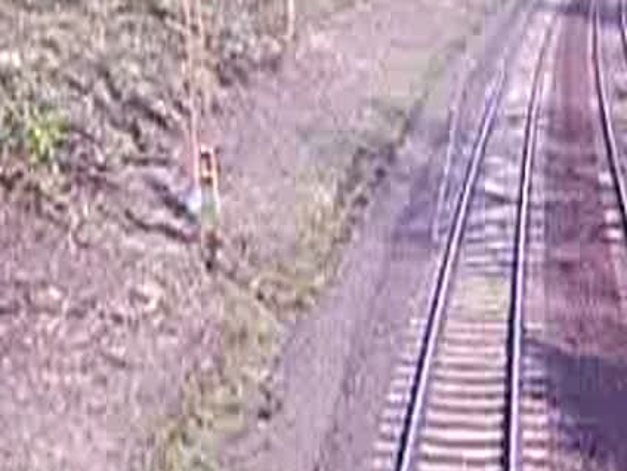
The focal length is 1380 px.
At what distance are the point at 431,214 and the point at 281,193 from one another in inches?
81.8

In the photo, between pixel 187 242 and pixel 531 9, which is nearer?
pixel 187 242

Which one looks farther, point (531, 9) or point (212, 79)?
point (531, 9)

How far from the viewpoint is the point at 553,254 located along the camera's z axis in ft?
55.4

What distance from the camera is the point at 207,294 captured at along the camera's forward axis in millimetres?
14666

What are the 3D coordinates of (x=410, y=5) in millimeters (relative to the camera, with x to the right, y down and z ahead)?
(2909, -6851, 41701)

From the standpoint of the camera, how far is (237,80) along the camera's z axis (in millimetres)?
23578

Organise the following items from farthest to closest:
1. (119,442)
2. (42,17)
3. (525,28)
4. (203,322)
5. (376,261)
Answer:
(525,28), (42,17), (376,261), (203,322), (119,442)

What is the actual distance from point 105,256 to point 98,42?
6.52m

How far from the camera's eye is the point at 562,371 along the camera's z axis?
12.9 meters

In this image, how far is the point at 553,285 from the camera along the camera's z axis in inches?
615

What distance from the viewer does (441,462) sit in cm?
1099

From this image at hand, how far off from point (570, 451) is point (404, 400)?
6.00 ft

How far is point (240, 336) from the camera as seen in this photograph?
13933 mm

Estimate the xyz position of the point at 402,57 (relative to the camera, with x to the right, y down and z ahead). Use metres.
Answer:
(2.14, -4.23, 33.15)

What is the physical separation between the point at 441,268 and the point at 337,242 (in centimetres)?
177

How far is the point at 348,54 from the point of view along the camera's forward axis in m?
30.2

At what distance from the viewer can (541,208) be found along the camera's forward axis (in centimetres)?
1922

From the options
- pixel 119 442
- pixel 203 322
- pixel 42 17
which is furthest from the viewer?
pixel 42 17

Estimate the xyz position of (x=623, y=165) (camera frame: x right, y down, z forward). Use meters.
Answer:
(4.98, -1.15, 21.99)

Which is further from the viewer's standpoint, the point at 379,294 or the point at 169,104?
the point at 169,104

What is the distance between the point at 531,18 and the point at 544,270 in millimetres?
28695

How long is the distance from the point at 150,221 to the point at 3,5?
599 cm
